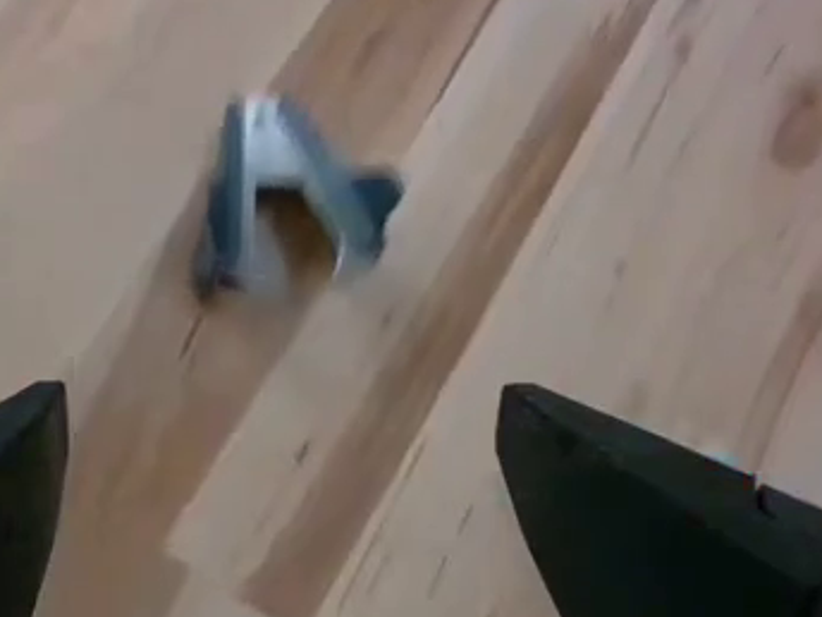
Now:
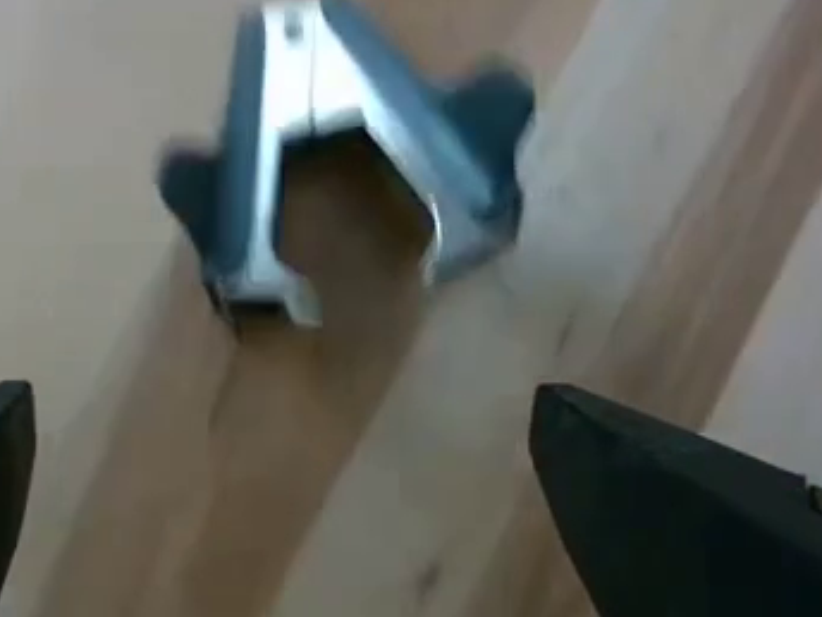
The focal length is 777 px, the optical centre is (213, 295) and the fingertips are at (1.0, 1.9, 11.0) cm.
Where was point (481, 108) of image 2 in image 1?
[369, 189]
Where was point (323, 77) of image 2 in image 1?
[279, 153]
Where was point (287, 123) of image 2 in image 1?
[259, 178]
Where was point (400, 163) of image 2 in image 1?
[318, 213]
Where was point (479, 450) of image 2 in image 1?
[339, 377]
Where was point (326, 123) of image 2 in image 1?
[282, 181]
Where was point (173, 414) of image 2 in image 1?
[156, 346]
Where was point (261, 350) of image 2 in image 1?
[216, 309]
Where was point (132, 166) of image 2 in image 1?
[137, 180]
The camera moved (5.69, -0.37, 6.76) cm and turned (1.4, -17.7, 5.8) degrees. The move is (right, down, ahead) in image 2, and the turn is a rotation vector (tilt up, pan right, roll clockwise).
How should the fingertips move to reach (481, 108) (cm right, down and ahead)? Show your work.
In image 1: (369, 189)
Lens distortion: small
Corrected for the turn = (369, 189) rotated by (-1.4, 17.7, -5.8) degrees = (630, 167)
Parallax in x = 630 − 481 = 149 px
Pixels from centre = 630 − 213 = 417 px
Depth = (focal length × move right − pixels from centre × move ahead) ÷ parallax = (777 × 5.69 − 417 × 6.76) ÷ 149 = (4421.13 − 2818.92) ÷ 149 = 1602.21 ÷ 149 = 10.8 cm
Right of the camera = (x − centre x) × depth ÷ focal length = (481 − 213) × 10.8 ÷ 777 = 3.7 cm
Down from the camera = (y − centre y) × depth ÷ focal length = (108 − 295) × 10.8 ÷ 777 = -2.6 cm
Offset = (right, down, depth) − fingertips = (3.7, -2.6, 10.8) − (1.0, 1.9, 11.0) = (2.7, -4.5, -0.2) cm
Between the fingers? no
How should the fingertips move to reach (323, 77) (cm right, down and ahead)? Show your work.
In image 1: (279, 153)
Lens distortion: small
Corrected for the turn = (279, 153) rotated by (-1.4, 17.7, -5.8) degrees = (519, 144)
Parallax in x = 519 − 323 = 196 px
Pixels from centre = 519 − 213 = 306 px
Depth = (focal length × move right − pixels from centre × move ahead) ÷ parallax = (777 × 5.69 − 306 × 6.76) ÷ 196 = (4421.13 − 2068.56) ÷ 196 = 2352.57 ÷ 196 = 12.0 cm
Right of the camera = (x − centre x) × depth ÷ focal length = (323 − 213) × 12.0 ÷ 777 = 1.7 cm
Down from the camera = (y − centre y) × depth ÷ focal length = (77 − 295) × 12.0 ÷ 777 = -3.4 cm
Offset = (right, down, depth) − fingertips = (1.7, -3.4, 12.0) − (1.0, 1.9, 11.0) = (0.7, -5.3, 1.0) cm
Between the fingers? no
